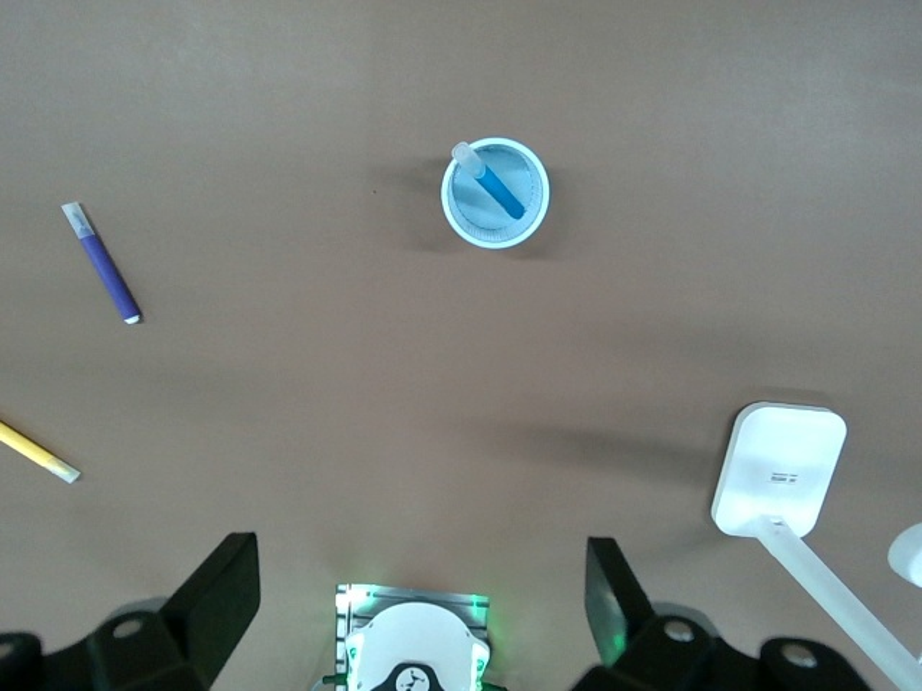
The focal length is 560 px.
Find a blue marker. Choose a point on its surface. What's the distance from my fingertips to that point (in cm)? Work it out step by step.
Where the fingertips would meet: pixel (427, 550), depth ≈ 16.4 cm
Blue marker: pixel (75, 215), depth ≈ 56.5 cm
Forward = object depth - fingertip depth = 56.5 - 16.4 = 40.1 cm
Right of the fingertips ≈ -38.7 cm
Down from the fingertips ≈ -19.5 cm
Straight-line distance = sqrt(forward^2 + right^2 + down^2) = sqrt(40.1^2 + (-38.7)^2 + (-19.5)^2) = 59.0 cm
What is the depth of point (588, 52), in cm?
51.5
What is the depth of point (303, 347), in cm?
61.2
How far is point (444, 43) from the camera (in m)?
0.515
